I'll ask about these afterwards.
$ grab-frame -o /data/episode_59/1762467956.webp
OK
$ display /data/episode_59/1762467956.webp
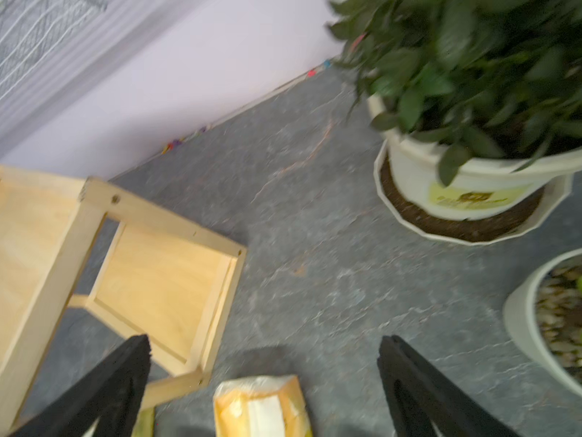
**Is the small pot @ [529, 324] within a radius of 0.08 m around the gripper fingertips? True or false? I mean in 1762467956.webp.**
false

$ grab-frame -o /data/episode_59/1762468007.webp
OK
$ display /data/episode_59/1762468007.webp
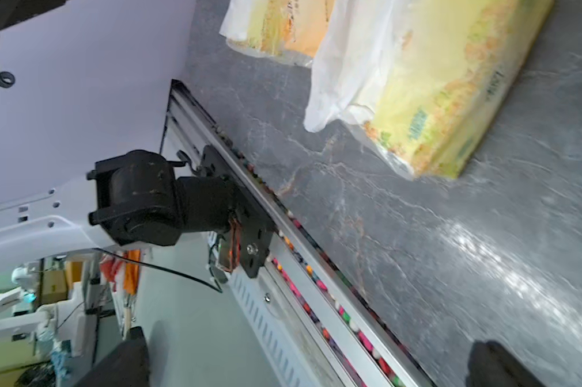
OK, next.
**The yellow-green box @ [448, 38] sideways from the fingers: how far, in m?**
right 0.072

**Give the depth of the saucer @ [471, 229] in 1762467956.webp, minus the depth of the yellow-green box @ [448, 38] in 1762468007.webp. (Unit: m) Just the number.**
0.055

